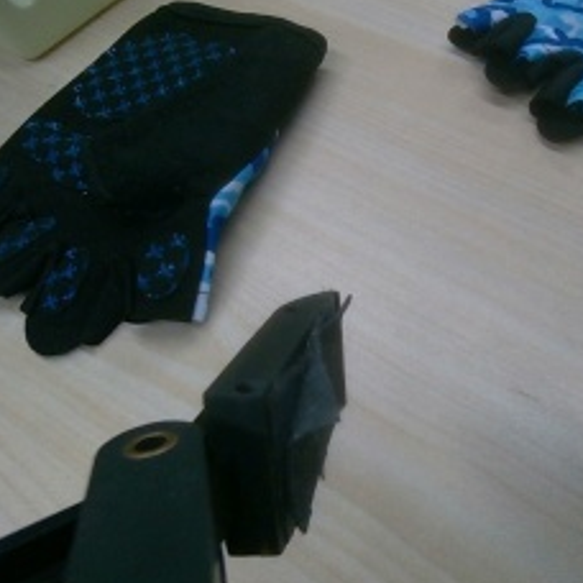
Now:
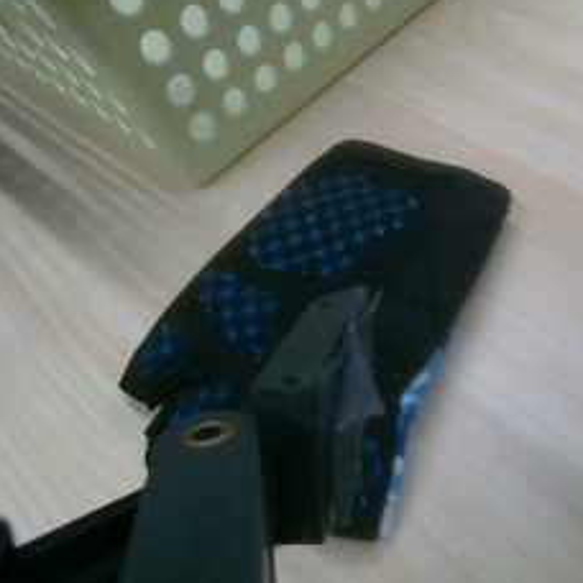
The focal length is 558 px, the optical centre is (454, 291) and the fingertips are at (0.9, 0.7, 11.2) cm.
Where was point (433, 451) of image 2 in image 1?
[248, 254]
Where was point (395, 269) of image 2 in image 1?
[207, 100]
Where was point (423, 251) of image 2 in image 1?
[234, 83]
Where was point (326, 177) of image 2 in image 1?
[150, 36]
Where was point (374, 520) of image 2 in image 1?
[188, 306]
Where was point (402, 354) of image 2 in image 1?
[210, 164]
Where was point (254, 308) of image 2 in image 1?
[78, 148]
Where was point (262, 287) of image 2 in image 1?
[86, 132]
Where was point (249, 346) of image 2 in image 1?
[75, 183]
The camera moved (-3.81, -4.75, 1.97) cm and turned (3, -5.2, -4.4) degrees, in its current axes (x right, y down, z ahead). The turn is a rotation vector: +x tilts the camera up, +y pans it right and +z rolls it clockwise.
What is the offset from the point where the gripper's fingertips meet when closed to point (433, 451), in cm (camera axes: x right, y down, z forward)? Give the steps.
Match in image 1: (248, 254)
Lens distortion: small
With the camera's turn undone = (248, 254) rotated by (-3, 5.2, 4.4) degrees = (306, 271)
Disparity in y = 271 - 451 = -180 px
Pixels from centre = 271 - 291 = -20 px
Depth = (focal length × move down - pixels from centre × move ahead) / disparity = (558 × (-4.75) - (-20) × 1.97) / (-180) = (-2650.5 - (-39.4)) / (-180) = -2611.1 / (-180) = 14.5 cm
Right of the camera = (x - centre x) × depth / focal length = (433 - 454) × 14.5 / 558 = -0.5 cm
Down from the camera = (y - centre y) × depth / focal length = (451 - 291) × 14.5 / 558 = 4.2 cm
From the fingertips = (right, down, depth) - fingertips = (-0.5, 4.2, 14.5) - (0.9, 0.7, 11.2) = (-1.4, 3.5, 3.3) cm
Between the fingers? no
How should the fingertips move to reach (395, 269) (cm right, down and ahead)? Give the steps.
Match in image 1: (207, 100)
Lens distortion: small
With the camera's turn undone = (207, 100) rotated by (-3, 5.2, 4.4) degrees = (282, 122)
Disparity in y = 122 - 269 = -147 px
Pixels from centre = 122 - 291 = -169 px
Depth = (focal length × move down - pixels from centre × move ahead) / disparity = (558 × (-4.75) - (-169) × 1.97) / (-147) = (-2650.5 - (-332.93)) / (-147) = -2317.57 / (-147) = 15.8 cm
Right of the camera = (x - centre x) × depth / focal length = (395 - 454) × 15.8 / 558 = -1.7 cm
Down from the camera = (y - centre y) × depth / focal length = (269 - 291) × 15.8 / 558 = -0.6 cm
From the fingertips = (right, down, depth) - fingertips = (-1.7, -0.6, 15.8) - (0.9, 0.7, 11.2) = (-2.6, -1.3, 4.6) cm
Between the fingers? no
